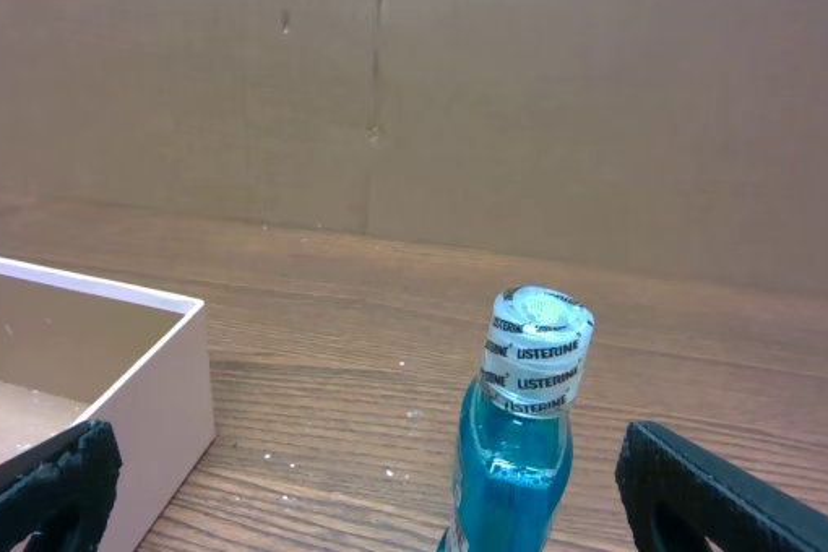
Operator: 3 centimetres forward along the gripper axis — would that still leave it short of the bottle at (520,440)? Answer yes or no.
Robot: yes
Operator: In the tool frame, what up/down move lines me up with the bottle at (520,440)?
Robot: down 1.9 inches
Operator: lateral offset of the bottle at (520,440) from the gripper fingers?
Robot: right 2.0 inches
